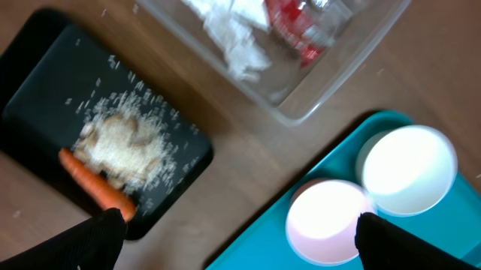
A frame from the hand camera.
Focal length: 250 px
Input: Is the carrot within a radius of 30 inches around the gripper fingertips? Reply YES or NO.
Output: YES
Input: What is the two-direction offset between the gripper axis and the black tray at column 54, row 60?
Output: Left 10 inches, up 1 inch
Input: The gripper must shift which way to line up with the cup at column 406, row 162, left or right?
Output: Right
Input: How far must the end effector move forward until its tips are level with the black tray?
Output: 10 inches
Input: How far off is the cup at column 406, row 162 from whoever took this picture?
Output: 13 inches
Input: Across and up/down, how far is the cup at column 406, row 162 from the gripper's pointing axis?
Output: Right 9 inches, down 4 inches
